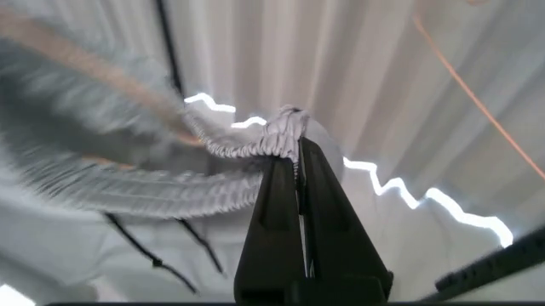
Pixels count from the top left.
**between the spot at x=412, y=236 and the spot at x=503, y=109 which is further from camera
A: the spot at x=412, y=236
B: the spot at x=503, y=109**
A

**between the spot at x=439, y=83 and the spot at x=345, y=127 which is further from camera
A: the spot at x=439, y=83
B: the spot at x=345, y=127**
B

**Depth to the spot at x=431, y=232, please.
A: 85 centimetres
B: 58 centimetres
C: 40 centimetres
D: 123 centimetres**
D

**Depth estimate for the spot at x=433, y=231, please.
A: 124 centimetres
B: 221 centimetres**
A

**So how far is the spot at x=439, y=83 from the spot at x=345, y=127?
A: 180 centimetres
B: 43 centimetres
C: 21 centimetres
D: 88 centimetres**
B

